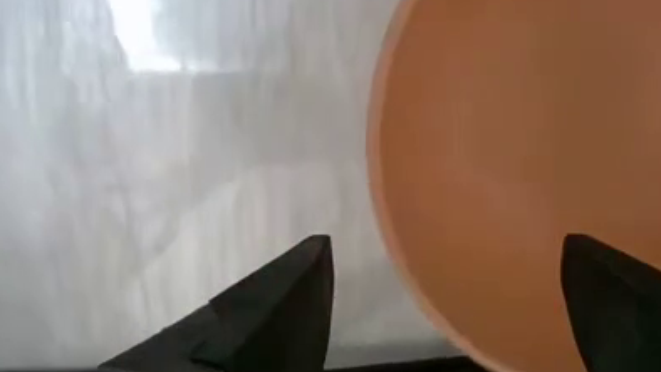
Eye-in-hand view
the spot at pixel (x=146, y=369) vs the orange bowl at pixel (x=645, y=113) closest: the spot at pixel (x=146, y=369)
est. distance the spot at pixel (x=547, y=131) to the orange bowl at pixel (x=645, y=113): 3.6 cm
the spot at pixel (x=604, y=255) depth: 8.9 cm
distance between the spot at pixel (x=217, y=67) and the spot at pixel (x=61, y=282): 9.6 cm
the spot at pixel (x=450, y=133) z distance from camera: 18.5 cm
